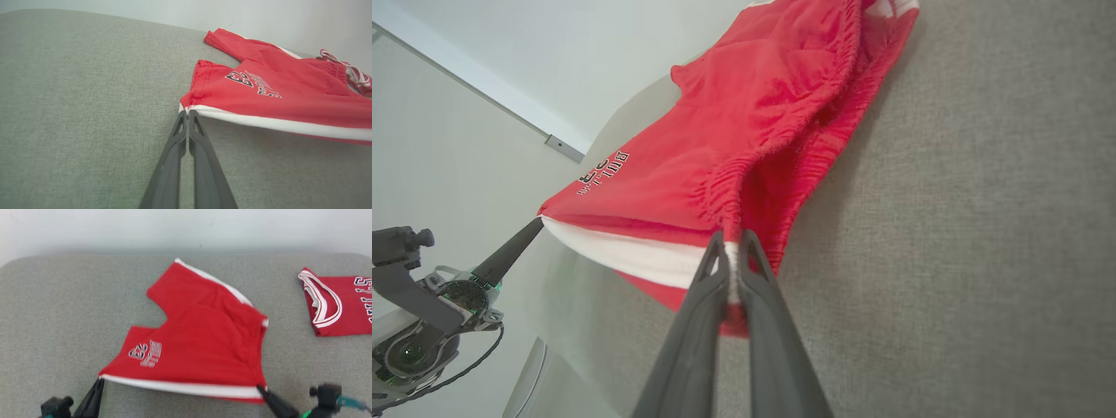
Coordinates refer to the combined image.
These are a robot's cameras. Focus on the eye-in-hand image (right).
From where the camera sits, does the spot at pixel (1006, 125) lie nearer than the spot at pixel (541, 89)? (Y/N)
Y
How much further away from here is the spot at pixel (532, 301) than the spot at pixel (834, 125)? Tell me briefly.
Roughly 0.26 m farther from the camera.
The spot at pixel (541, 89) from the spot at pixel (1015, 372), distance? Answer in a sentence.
I get 1.18 m.
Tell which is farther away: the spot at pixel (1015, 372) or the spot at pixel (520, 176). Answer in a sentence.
The spot at pixel (520, 176) is further.
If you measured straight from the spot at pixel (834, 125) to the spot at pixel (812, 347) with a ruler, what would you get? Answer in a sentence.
It's about 0.13 m.
